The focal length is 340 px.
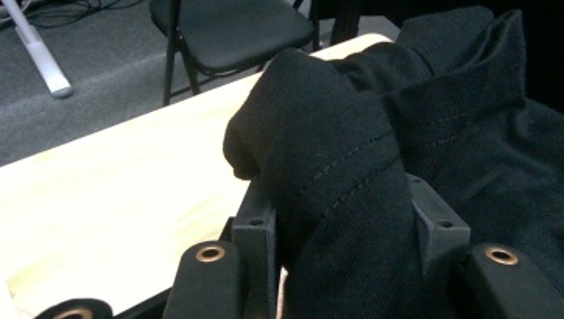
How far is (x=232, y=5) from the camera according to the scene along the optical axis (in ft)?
3.227

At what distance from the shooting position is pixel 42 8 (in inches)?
66.11

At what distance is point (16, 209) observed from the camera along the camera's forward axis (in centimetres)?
31.1

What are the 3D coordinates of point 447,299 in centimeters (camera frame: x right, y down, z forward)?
(3.6, 3.0, 7.0)

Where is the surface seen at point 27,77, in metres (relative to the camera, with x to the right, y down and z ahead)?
(-1.000, -0.324, 1.391)

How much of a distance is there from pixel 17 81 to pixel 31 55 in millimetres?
126

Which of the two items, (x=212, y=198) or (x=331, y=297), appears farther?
(x=212, y=198)

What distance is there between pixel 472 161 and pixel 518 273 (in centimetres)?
8.2

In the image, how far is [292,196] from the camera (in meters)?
0.072

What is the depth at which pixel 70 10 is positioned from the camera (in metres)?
1.690

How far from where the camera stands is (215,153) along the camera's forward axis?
36.2cm

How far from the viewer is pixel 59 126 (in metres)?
1.245

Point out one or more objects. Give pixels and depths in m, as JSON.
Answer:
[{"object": "black cloth", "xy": [345, 185], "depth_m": 0.069}]

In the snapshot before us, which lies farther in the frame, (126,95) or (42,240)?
(126,95)

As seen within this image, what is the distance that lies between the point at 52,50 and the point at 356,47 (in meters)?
1.503

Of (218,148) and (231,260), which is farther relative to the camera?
(218,148)

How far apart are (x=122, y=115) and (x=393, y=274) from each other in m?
1.385

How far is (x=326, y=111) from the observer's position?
76mm
